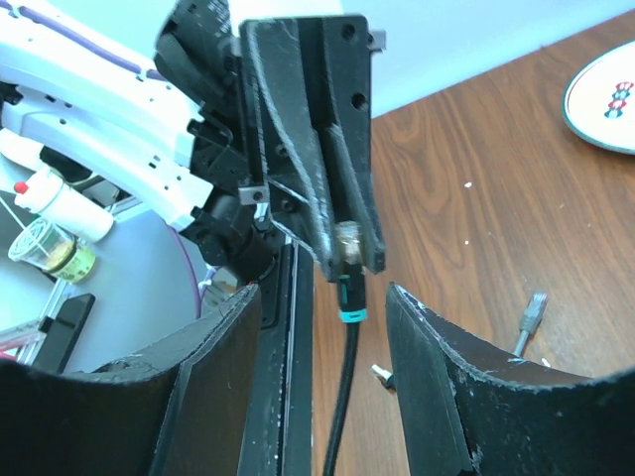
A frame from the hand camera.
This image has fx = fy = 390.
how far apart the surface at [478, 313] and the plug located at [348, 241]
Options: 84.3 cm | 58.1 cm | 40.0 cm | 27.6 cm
27.6 cm
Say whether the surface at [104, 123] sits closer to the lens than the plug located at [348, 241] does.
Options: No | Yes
No
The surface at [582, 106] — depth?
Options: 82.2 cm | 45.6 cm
45.6 cm
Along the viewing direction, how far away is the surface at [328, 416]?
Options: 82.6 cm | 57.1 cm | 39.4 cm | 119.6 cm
39.4 cm
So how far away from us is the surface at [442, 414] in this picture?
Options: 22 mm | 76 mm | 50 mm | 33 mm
76 mm
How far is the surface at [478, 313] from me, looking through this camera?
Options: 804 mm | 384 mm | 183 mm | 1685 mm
384 mm
